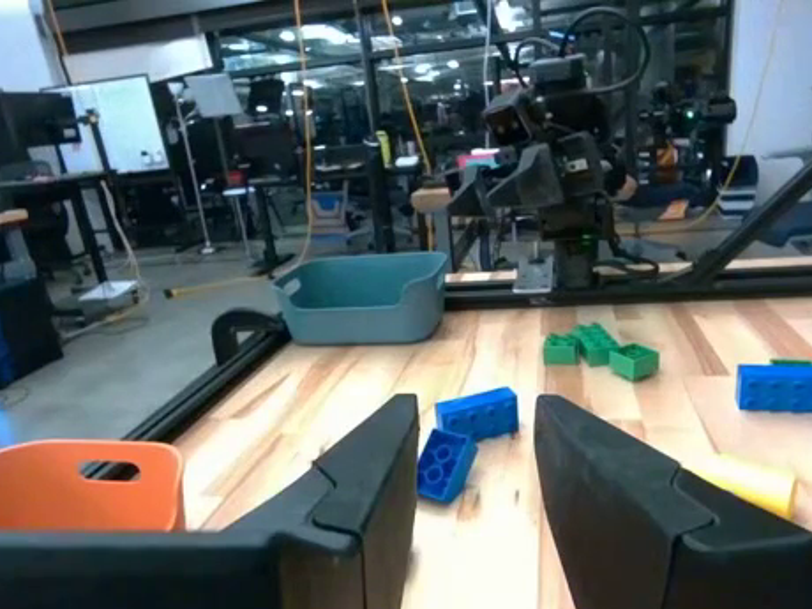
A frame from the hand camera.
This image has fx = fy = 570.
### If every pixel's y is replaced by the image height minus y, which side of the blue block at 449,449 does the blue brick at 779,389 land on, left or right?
right

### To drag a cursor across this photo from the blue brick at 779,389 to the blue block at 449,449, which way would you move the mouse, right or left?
left

